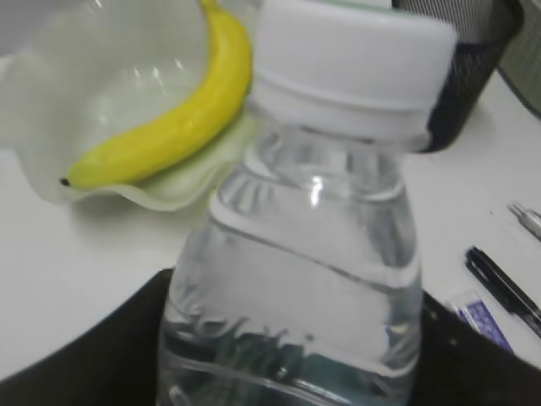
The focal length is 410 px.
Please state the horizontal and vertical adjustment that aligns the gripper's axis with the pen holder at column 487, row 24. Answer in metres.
right: 0.140 m and up: 0.074 m

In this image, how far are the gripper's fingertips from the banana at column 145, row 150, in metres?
approx. 0.194 m

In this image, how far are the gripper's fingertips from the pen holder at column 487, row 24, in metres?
approx. 0.252 m

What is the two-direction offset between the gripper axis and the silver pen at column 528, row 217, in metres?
right: 0.174 m and down: 0.049 m

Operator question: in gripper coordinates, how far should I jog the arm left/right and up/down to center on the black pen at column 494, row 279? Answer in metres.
right: 0.137 m and down: 0.075 m

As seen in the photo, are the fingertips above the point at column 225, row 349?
yes

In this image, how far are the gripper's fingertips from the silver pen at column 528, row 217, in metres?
approx. 0.242 m

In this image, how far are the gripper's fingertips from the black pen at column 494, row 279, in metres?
approx. 0.200 m

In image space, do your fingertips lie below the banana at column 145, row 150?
yes

